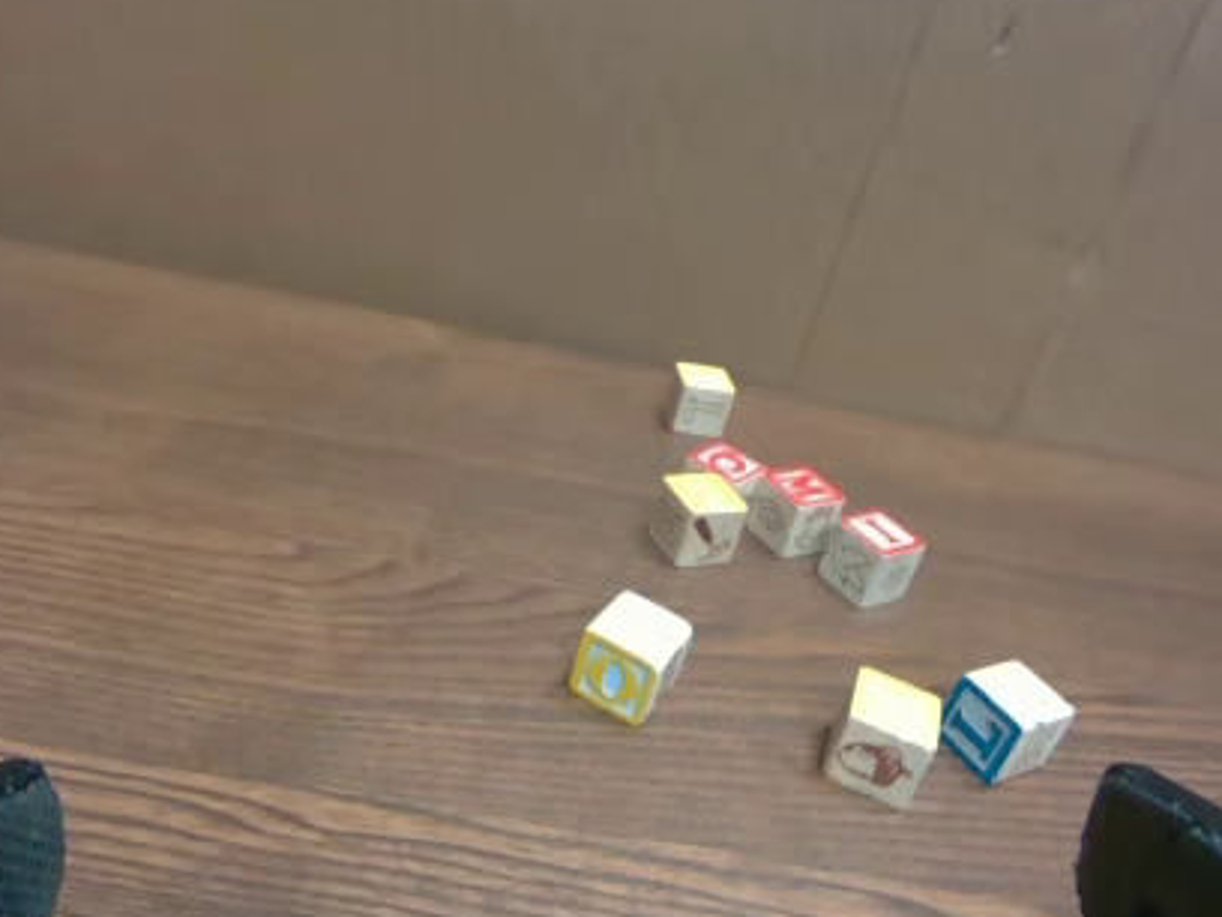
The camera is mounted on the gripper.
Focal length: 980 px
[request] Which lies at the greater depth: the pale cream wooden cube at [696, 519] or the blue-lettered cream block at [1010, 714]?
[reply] the pale cream wooden cube
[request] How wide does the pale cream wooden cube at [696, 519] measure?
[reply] approx. 0.041 metres
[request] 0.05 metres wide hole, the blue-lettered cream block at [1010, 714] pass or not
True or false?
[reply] true
